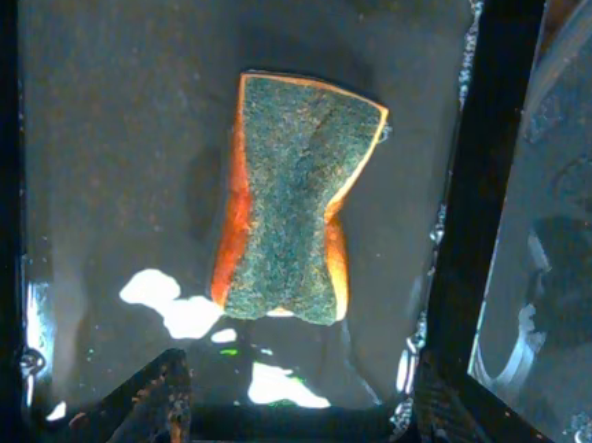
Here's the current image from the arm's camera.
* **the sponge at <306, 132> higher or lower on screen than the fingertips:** Higher.
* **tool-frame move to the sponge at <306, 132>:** 0.2 cm to the right, 2.9 cm up, 8.3 cm forward.
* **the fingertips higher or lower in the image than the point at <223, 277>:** Lower.
